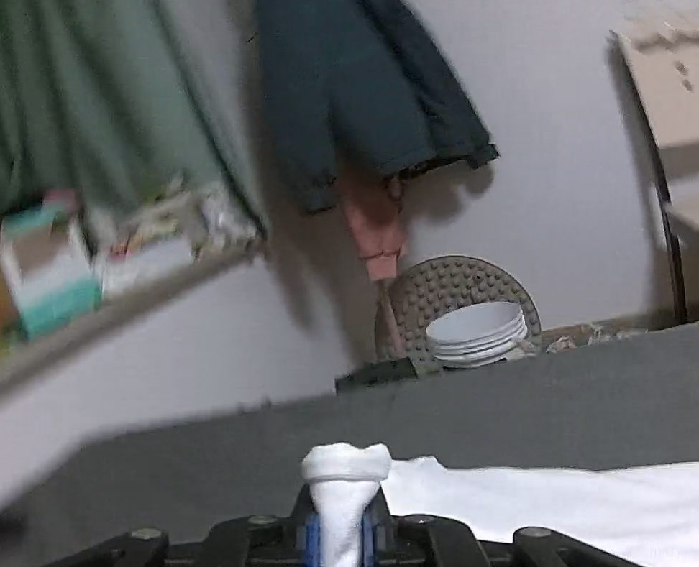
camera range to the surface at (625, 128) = 4.3 feet
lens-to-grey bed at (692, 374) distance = 1.1 feet
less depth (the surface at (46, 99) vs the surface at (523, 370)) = The surface at (523, 370)
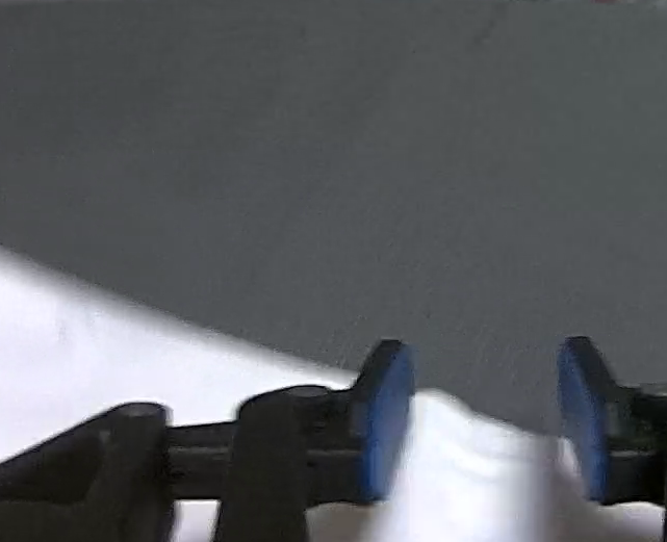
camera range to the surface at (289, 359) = 0.8 feet
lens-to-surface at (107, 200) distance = 1.0 feet
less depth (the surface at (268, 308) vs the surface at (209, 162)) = The surface at (268, 308)
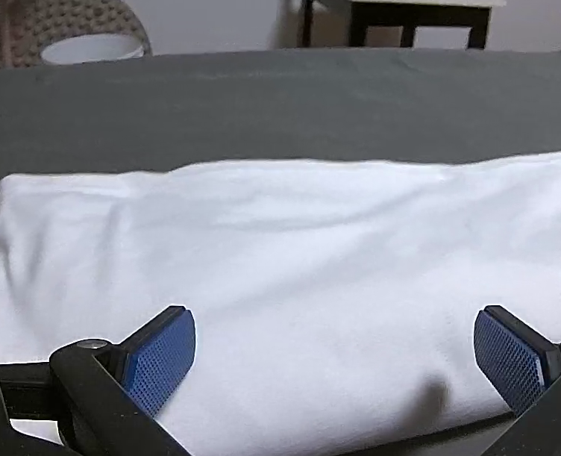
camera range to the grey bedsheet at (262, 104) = 1.4 feet
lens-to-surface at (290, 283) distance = 0.6 feet
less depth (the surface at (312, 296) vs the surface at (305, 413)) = The surface at (305, 413)
